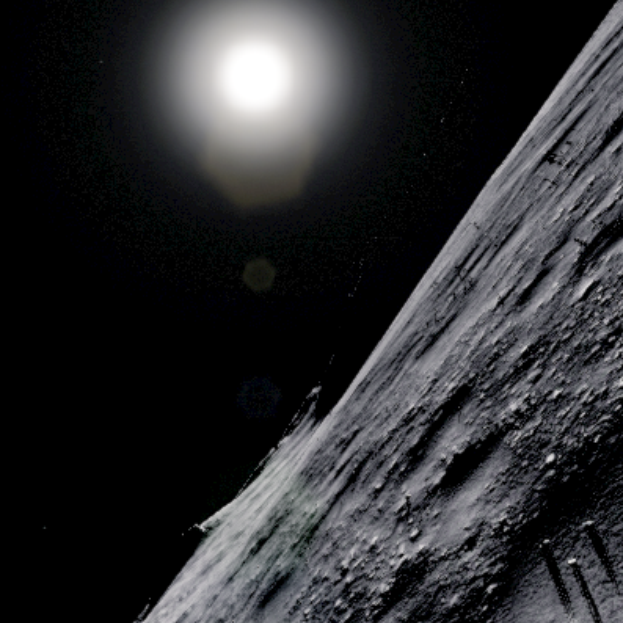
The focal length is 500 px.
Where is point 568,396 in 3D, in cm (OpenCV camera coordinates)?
(140, 48, 293)

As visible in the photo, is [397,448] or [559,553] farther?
[397,448]

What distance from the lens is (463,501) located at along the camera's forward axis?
3.17 meters

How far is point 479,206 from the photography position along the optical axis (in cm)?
1559

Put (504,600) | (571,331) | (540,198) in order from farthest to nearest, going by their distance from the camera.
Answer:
(540,198)
(571,331)
(504,600)

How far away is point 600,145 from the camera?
241 inches

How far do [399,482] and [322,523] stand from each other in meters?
2.11

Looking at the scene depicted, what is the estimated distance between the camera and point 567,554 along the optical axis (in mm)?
2124

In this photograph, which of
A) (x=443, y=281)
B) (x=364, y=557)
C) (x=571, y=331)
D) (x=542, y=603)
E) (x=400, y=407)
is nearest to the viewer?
(x=542, y=603)

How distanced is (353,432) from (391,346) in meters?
3.54

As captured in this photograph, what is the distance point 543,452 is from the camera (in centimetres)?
277

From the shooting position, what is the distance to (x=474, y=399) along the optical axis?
412cm

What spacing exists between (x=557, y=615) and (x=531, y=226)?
5424mm

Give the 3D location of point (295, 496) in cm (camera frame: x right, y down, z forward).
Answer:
(-36, 382, 1022)

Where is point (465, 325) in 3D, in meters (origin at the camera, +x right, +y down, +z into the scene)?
(1.80, 0.18, 6.21)

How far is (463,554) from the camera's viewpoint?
109 inches

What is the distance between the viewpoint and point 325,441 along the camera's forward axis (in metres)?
12.0

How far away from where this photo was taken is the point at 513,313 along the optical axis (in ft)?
15.5

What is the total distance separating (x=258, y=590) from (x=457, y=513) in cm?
505

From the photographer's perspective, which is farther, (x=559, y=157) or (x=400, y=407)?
(x=559, y=157)

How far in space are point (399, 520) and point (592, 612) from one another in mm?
2100

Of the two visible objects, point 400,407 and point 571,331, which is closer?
point 571,331

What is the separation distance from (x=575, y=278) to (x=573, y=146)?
14.9 feet
